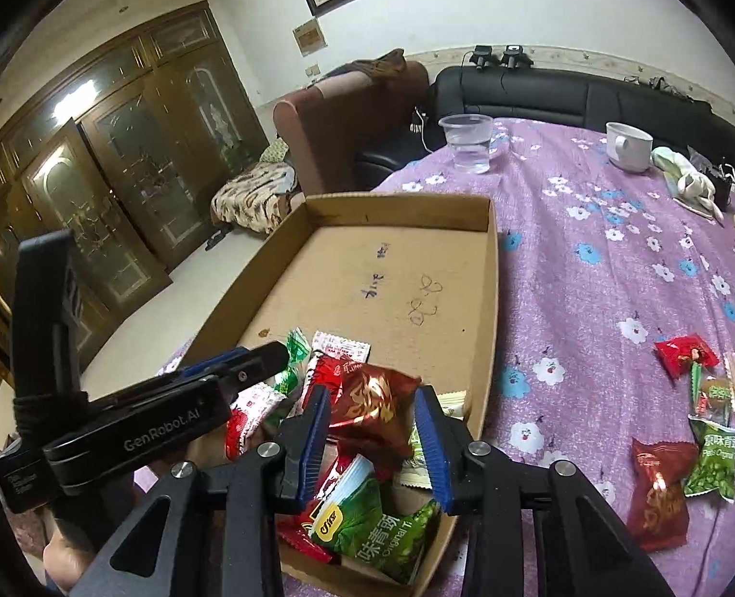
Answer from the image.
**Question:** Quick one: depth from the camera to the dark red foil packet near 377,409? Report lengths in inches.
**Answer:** 5.4in

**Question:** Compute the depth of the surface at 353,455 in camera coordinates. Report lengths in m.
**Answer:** 0.132m

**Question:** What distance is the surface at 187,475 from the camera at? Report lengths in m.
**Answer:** 0.058m

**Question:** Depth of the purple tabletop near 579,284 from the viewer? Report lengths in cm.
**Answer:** 19.5cm

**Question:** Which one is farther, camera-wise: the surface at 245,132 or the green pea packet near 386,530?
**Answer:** the surface at 245,132

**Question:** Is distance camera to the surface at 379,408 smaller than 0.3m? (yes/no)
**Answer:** yes

